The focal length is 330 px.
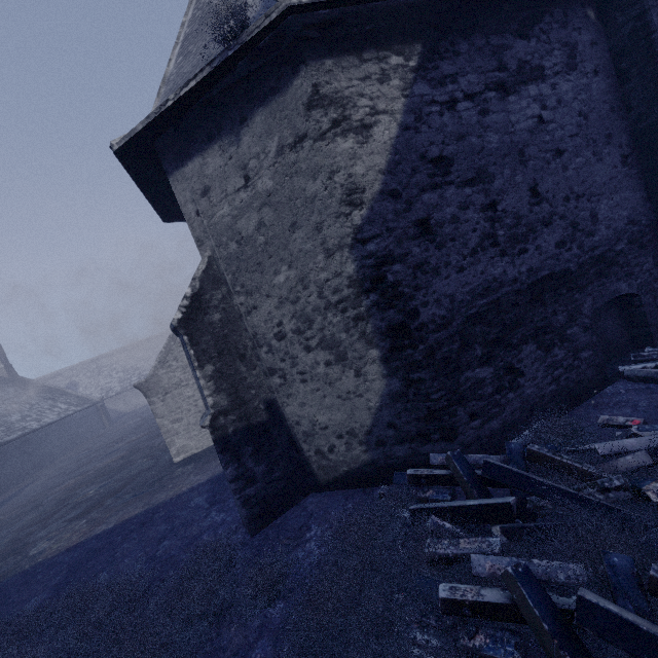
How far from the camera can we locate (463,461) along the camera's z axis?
458 centimetres

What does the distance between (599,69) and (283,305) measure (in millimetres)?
7440

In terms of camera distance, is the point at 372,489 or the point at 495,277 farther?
the point at 372,489

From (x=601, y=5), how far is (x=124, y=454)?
2318 cm

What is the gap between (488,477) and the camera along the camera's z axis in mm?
4242

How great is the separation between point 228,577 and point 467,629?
131 inches

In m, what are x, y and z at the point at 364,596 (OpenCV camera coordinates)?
(0.38, 2.90, 3.56)

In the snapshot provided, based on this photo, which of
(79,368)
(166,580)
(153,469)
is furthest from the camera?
(79,368)

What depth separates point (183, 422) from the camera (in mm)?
12438

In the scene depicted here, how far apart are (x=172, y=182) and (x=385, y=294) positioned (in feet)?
15.0

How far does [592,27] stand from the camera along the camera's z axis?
6.17 metres

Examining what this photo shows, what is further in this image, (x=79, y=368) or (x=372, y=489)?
(x=79, y=368)

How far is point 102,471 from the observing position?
15.7 meters

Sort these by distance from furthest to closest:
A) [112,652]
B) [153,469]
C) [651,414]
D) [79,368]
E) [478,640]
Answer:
[79,368], [153,469], [651,414], [112,652], [478,640]

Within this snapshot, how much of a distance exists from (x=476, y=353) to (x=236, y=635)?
198 inches

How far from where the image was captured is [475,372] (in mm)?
5285

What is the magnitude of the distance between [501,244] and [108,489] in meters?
15.0

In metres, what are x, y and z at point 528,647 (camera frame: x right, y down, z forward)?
(1.58, 2.51, 2.60)

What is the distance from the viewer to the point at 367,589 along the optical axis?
3.68 metres

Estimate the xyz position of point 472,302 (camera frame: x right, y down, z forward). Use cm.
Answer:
(232, -42, 531)

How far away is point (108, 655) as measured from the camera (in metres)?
4.02

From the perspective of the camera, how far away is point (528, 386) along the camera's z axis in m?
5.58

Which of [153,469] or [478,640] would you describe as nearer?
[478,640]
